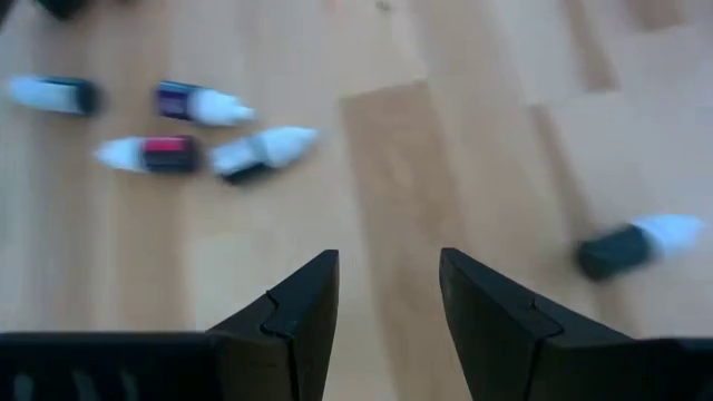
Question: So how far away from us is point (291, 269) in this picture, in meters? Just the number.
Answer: 0.169

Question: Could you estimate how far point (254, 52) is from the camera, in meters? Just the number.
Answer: 0.198

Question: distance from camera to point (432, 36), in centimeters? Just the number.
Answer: 19.0

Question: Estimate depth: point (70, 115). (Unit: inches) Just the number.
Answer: 7.9

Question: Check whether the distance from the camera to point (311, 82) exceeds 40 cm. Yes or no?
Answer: No.

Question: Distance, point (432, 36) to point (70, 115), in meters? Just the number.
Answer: 0.204

